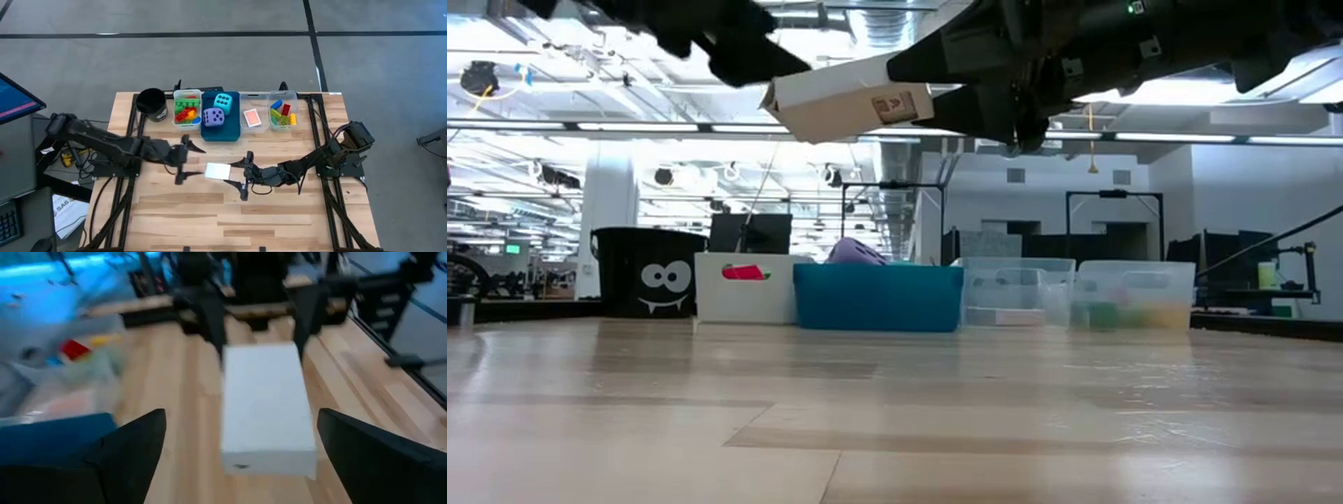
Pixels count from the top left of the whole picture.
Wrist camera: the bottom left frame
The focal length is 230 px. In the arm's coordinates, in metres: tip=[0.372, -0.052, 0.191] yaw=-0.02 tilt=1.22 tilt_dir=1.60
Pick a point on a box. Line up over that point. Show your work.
Box: pixel (265, 409)
Where the gripper would land: (251, 471)
Gap right in the image ≈ 0.013 m
Gap up in the image ≈ 0.034 m
Image right, in the arm's axes = (cos(yaw), sin(yaw)) = (cos(-0.02), sin(-0.02)) = (1.000, -0.020)
Image up, in the arm's axes = (-sin(yaw), cos(yaw)) = (0.020, 1.000)
Move = gap right · image right + gap up · image up = 0.013 · (1.000, -0.020) + 0.034 · (0.020, 1.000) = (0.014, 0.034) m
Goal = tip + move = (0.372, -0.052) + (0.014, 0.034) = (0.386, -0.018) m
Distance to move = √(0.014² + 0.034²) = 0.037 m
Lined up to begin with (within 0.02 m)? 0.037 ≥ 0.02, so no
